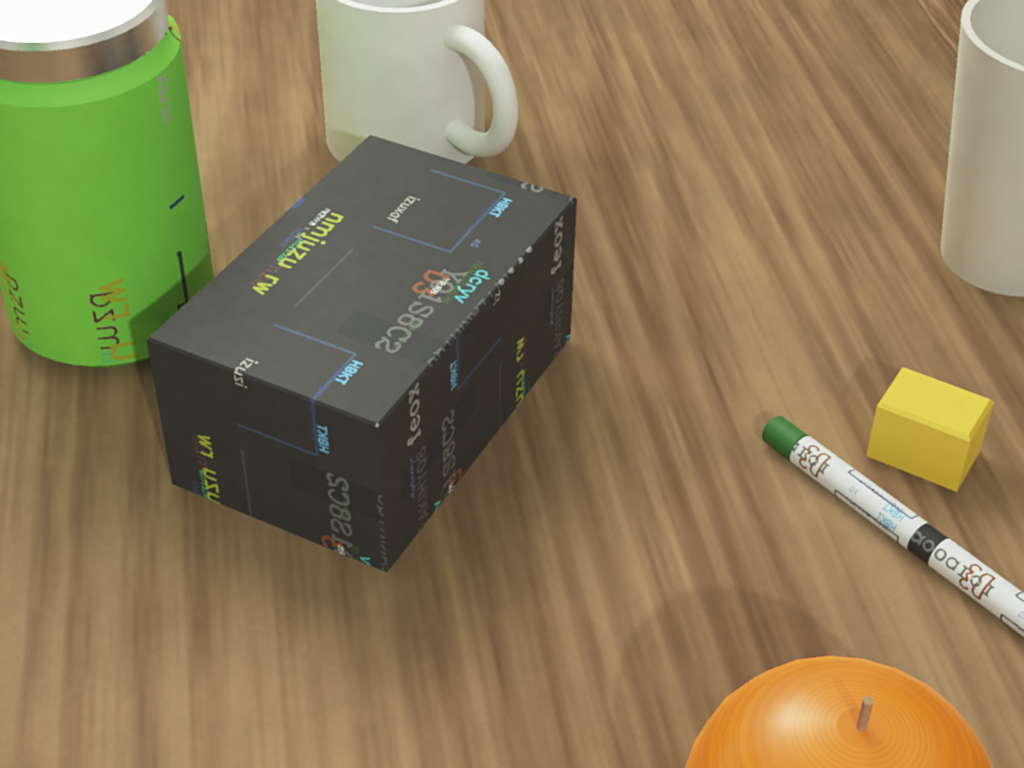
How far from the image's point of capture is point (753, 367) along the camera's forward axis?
588mm

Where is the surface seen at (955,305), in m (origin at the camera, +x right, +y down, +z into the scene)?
(0.168, -0.030, 0.616)

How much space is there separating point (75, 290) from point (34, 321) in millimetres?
26

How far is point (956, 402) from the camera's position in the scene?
53.7 cm

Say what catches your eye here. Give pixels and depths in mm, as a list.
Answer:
- box (366, 347): 495 mm
- mug (413, 77): 643 mm

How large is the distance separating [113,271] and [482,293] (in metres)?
0.131

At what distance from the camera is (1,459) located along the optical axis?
548mm

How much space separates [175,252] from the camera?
1.847 ft

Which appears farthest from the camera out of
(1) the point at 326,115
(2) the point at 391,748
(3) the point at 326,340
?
(1) the point at 326,115

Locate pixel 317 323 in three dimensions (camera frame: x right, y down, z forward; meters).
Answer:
(-0.060, -0.019, 0.503)

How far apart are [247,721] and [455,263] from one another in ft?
0.523

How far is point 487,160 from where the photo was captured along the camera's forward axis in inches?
27.03

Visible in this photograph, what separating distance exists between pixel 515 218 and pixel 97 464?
163mm

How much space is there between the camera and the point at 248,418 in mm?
497

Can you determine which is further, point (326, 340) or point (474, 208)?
point (474, 208)

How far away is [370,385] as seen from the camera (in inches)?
18.97

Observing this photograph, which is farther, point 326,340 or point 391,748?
point 326,340

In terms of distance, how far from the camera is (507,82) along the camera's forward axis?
0.625 meters
